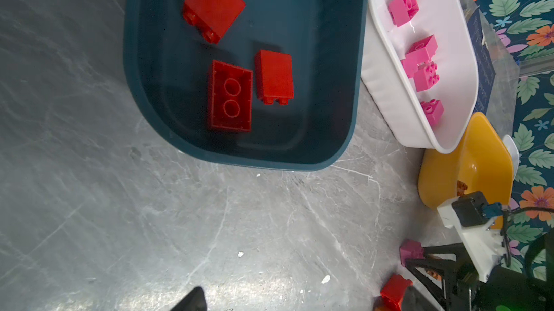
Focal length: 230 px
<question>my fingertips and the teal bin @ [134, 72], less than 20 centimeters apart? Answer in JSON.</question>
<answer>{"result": true}</answer>
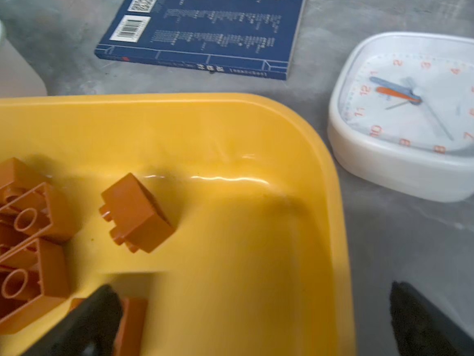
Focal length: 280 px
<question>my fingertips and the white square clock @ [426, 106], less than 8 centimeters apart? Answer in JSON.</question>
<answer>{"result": false}</answer>
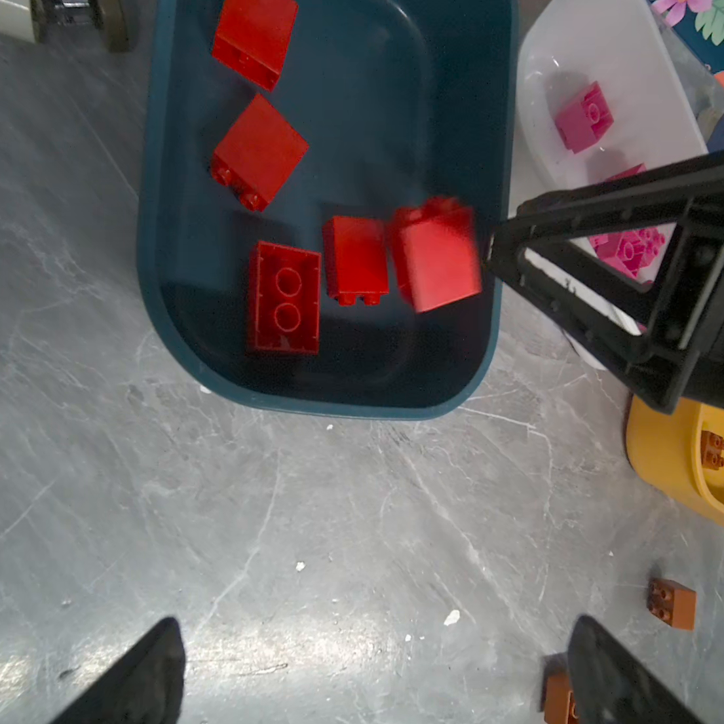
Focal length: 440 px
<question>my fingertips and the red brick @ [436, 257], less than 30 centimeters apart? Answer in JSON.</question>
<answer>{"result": true}</answer>
